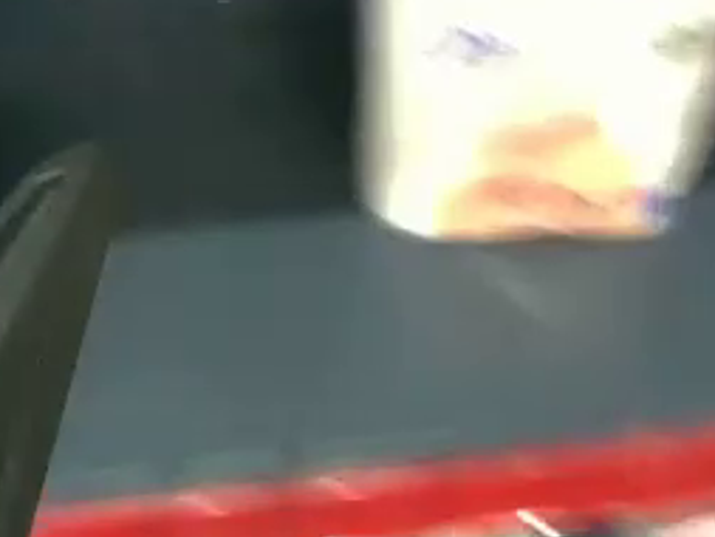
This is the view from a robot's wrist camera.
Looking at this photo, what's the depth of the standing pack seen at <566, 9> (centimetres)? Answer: about 36.5 cm
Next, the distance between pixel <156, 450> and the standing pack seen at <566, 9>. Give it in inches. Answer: about 10.0 in
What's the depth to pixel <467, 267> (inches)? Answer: about 18.6 in
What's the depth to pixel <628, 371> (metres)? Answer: about 0.440 m
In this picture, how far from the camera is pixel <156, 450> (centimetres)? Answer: about 41.4 cm
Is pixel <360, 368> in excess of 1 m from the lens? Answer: no
